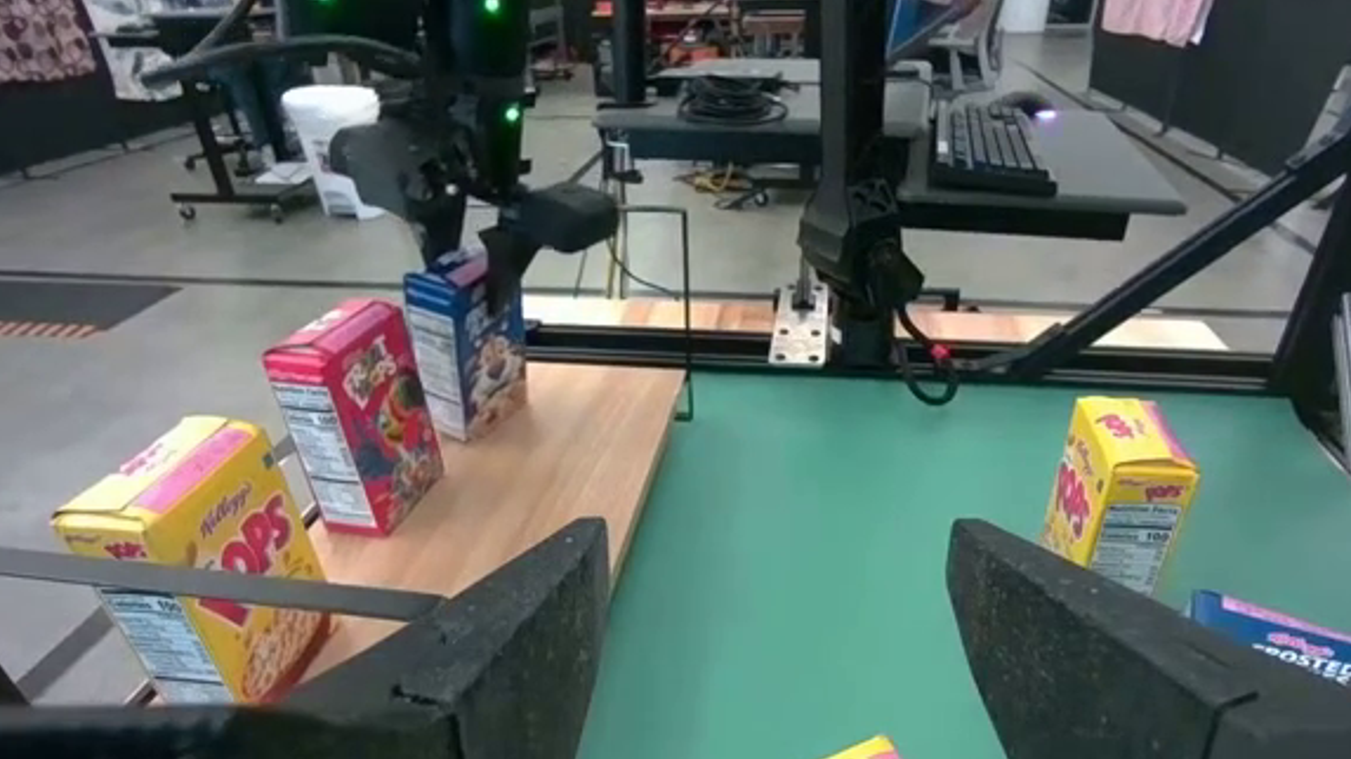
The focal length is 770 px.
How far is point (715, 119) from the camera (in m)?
1.057
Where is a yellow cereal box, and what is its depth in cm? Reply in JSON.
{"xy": [194, 507], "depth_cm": 30.0}
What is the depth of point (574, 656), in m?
0.088
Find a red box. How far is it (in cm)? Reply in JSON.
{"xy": [340, 371], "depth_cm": 40.7}
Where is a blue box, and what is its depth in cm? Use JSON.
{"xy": [465, 338], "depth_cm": 50.7}
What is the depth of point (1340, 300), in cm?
58.7
